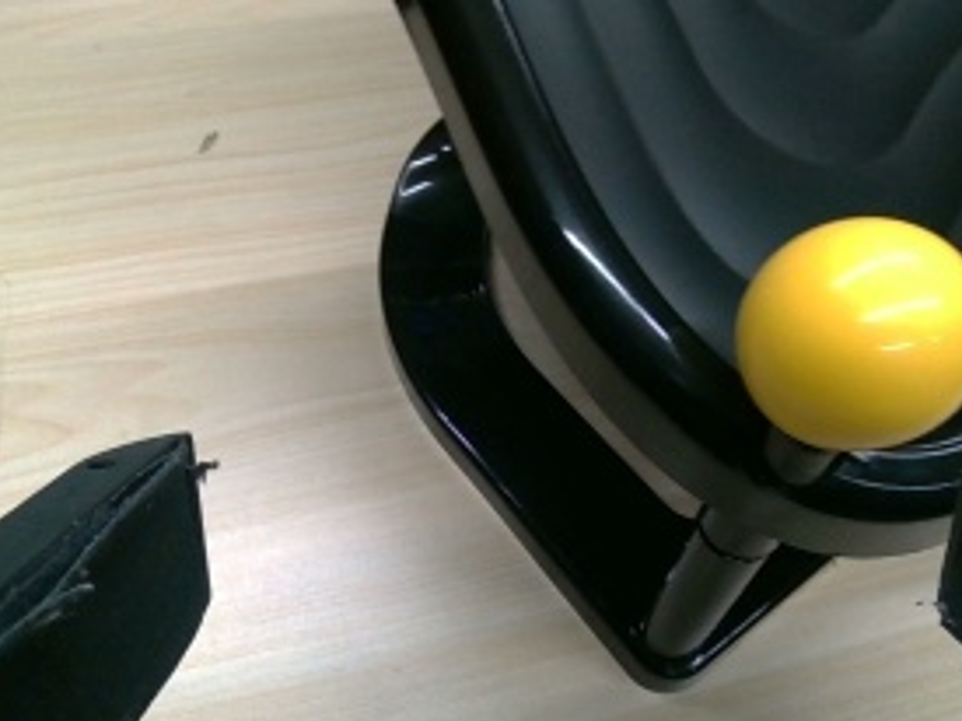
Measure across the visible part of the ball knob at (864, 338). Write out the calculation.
Actual size ≈ 3.0 cm
Edge pixels: (864, 218), (864, 449)
Apparent size = 449 - 218 = 231 px
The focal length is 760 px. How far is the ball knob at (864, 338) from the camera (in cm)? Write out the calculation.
Depth = focal length × actual size / apparent size = 760 × 3.0 / 231 = 9.9 cm
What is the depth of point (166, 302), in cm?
28.1
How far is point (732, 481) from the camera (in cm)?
12.0
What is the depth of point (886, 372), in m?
0.09
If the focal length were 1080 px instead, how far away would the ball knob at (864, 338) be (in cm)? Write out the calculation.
Depth = focal length × actual size / apparent size = 1080 × 3.0 / 231 = 14.0 cm
